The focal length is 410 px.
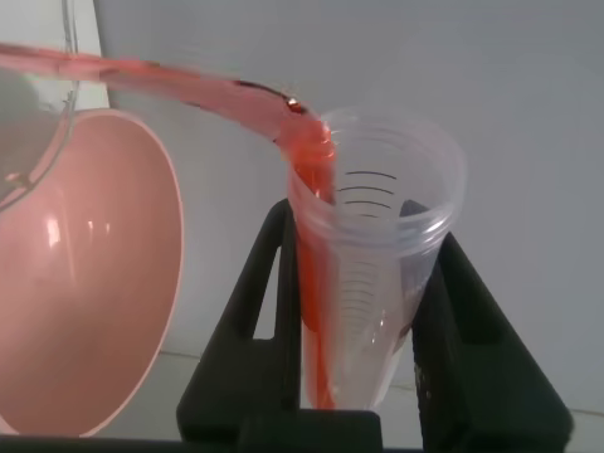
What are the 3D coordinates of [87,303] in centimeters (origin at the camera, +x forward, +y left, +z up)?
(23.9, 12.3, -4.5)

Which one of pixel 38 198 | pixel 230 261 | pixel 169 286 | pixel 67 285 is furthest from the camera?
pixel 230 261

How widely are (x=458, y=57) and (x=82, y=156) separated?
0.726 feet

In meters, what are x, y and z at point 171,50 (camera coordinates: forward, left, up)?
(0.272, 0.085, 0.115)

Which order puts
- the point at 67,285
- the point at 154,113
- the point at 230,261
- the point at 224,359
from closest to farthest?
the point at 224,359, the point at 67,285, the point at 154,113, the point at 230,261

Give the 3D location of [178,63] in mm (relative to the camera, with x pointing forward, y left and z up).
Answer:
(274, 82, 108)

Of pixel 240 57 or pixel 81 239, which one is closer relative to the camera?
pixel 81 239

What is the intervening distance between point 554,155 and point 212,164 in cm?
23.5

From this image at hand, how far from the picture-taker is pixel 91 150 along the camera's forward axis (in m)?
0.208

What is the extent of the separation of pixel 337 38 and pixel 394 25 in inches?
1.37

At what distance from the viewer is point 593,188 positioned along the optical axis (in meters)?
0.267

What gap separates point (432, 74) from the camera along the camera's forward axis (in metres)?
0.253

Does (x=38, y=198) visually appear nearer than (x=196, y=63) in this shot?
Yes

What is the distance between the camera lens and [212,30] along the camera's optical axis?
0.262m

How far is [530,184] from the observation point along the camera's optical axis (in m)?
0.272

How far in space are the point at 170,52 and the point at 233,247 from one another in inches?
5.80

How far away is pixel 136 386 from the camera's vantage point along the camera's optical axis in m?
0.223

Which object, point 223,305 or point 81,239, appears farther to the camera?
point 223,305

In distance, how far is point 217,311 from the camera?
0.362 m

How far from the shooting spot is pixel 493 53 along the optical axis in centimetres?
24.3

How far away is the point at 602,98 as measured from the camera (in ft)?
0.799

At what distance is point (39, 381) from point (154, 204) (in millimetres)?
107
